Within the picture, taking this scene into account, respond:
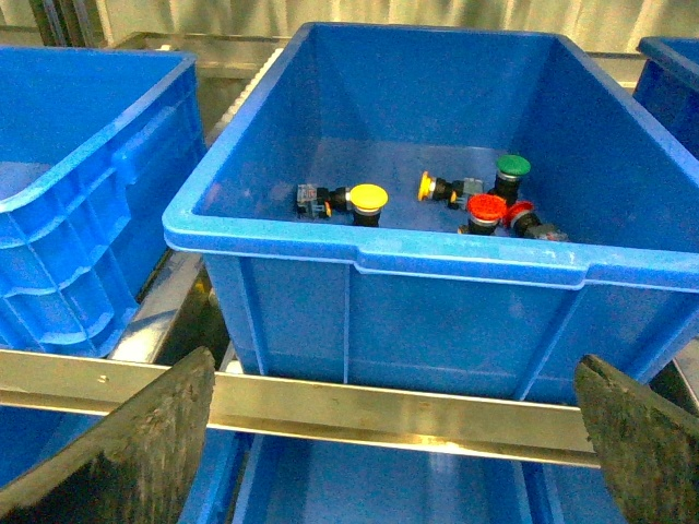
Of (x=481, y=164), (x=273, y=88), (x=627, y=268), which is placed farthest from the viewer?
(x=481, y=164)

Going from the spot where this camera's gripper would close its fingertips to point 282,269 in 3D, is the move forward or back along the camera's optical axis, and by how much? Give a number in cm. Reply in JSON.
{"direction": "forward", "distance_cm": 16.1}

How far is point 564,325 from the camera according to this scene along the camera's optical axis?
10.37 inches

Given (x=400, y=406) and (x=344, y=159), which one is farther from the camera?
(x=344, y=159)

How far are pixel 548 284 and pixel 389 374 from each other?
145 mm

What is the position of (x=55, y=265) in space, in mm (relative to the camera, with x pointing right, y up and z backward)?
(-208, 2, -307)

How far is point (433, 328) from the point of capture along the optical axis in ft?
0.94

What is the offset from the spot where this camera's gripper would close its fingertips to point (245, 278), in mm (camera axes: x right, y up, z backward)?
(-71, 15, -164)

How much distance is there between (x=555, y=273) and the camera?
0.23 metres

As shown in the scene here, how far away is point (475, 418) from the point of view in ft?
1.09

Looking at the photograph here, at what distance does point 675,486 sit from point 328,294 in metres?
0.21

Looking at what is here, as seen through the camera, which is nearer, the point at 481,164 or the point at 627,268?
the point at 627,268

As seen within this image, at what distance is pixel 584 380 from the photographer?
0.313 ft

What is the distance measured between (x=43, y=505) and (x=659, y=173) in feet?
1.34

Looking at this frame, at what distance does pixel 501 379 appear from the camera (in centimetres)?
32.0

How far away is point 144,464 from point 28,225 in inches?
11.15

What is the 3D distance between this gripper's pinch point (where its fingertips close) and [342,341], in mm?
206

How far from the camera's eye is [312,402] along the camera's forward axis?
344 mm

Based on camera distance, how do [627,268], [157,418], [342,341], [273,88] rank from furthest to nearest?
[273,88], [342,341], [627,268], [157,418]

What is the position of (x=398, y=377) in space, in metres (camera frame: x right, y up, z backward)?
(0.038, -0.083, -0.332)

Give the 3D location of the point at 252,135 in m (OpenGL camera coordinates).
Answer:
(-0.078, 0.109, -0.356)

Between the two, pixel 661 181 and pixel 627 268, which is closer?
pixel 627 268

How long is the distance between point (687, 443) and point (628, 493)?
17mm

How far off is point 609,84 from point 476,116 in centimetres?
22.6

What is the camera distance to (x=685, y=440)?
0.07m

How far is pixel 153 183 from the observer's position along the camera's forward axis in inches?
16.70

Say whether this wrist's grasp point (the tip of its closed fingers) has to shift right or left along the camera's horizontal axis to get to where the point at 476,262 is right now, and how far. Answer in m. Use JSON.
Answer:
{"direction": "right", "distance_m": 0.058}
